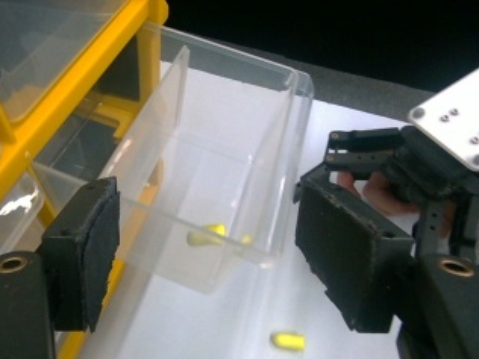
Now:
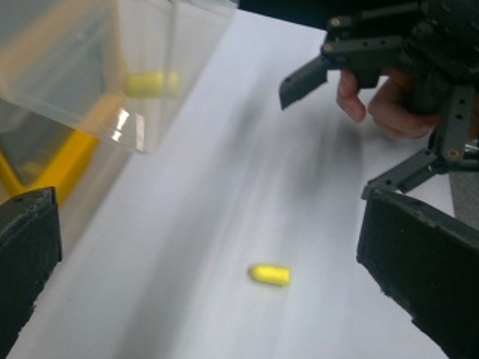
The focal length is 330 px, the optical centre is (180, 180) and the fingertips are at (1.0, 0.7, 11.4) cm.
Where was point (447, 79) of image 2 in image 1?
[423, 194]
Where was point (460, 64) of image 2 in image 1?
[431, 185]
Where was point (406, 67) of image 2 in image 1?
[393, 177]
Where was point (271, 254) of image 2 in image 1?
[288, 323]
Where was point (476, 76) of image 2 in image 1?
[443, 196]
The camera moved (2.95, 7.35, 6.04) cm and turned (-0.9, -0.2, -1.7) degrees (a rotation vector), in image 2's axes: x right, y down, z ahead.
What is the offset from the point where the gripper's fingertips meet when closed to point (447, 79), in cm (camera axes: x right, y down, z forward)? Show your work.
Same point in image 1: (423, 194)
Lens distortion: small
With the camera's turn undone = (423, 194) rotated by (0.9, 0.2, 1.7) degrees = (424, 196)
Shift in y = 196 - 79 = 117 px
Pixels from centre = 196 - 180 = 16 px
Depth = (focal length * move down - pixels from centre * move ahead) / shift = (330 * 7.35 - 16 * 6.04) / 117 = (2425.5 - 96.64) / 117 = 2328.86 / 117 = 19.9 cm
Right of the camera: about 16.3 cm
Down from the camera: about -6.2 cm
Offset = (right, down, depth) - fingertips = (16.3, -6.2, 19.9) - (1.0, 0.7, 11.4) = (15.3, -6.9, 8.5) cm
Between the fingers? no
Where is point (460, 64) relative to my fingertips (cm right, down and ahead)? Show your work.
Same point in image 1: (431, 185)
Lens distortion: small
With the camera's turn undone = (431, 185) rotated by (0.9, 0.2, 1.7) degrees = (433, 187)
Shift in y = 187 - 64 = 123 px
Pixels from centre = 187 - 180 = 7 px
Depth = (focal length * move down - pixels from centre * move ahead) / shift = (330 * 7.35 - 7 * 6.04) / 123 = (2425.5 - 42.28) / 123 = 2383.22 / 123 = 19.4 cm
Right of the camera: about 16.6 cm
Down from the camera: about -6.9 cm
Offset = (right, down, depth) - fingertips = (16.6, -6.9, 19.4) - (1.0, 0.7, 11.4) = (15.6, -7.6, 8.0) cm
Between the fingers? no
